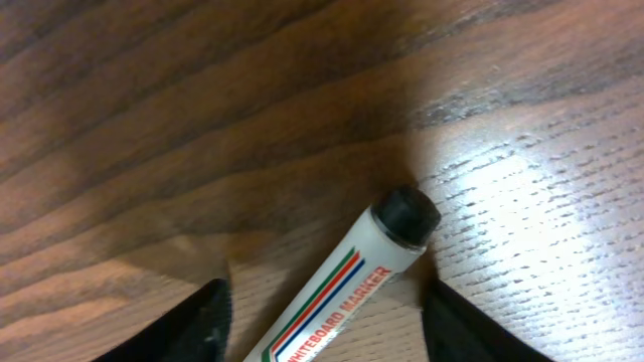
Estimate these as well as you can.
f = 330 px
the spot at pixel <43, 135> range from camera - 8 cm
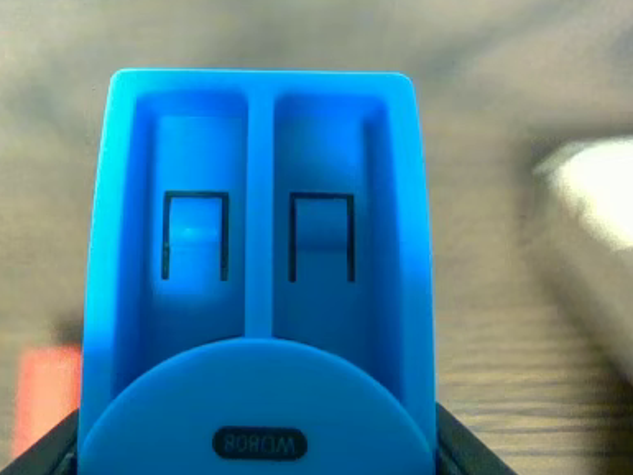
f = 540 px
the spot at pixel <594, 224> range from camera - 25 cm
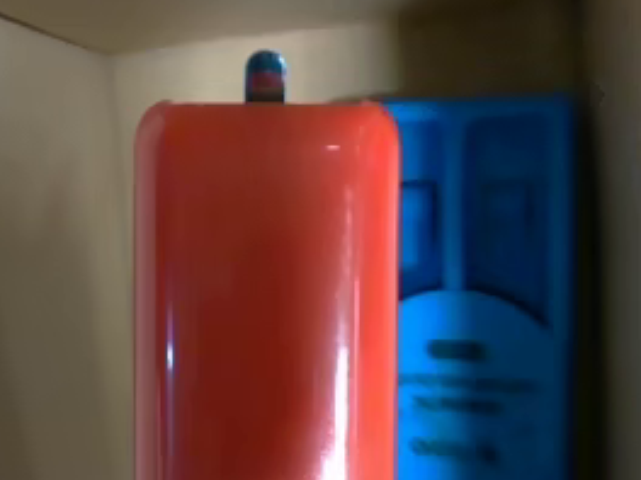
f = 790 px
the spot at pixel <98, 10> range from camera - 19 cm
